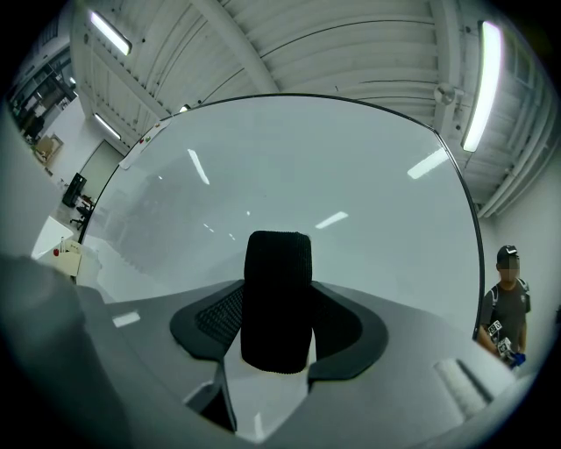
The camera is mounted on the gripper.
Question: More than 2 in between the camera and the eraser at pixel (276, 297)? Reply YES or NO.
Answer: YES

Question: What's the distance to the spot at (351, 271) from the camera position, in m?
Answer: 0.123 m

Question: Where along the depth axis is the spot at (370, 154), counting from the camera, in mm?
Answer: 164 mm

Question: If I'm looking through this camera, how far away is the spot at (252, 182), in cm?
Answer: 16.9 cm

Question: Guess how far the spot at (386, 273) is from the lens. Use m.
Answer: 0.117 m

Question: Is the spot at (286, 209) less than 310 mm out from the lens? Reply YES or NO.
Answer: YES

